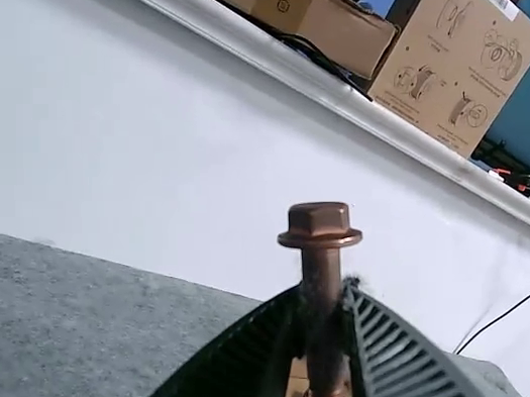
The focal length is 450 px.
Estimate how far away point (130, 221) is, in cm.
45.5
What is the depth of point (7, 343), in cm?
30.2
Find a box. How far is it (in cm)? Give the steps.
Position in the image: (467, 45)
Edges: (388, 15), (511, 93)
Span in the image = sqrt((511 - 388)^2 + (93 - 15)^2) = 146 px
Actual span: about 18.0 cm
Distance = focal length * actual span / span in the image = 450 * 18.0 / 146 = 55.5 cm
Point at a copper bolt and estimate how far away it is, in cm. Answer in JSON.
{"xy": [319, 230], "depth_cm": 12.2}
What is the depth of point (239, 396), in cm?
9.2
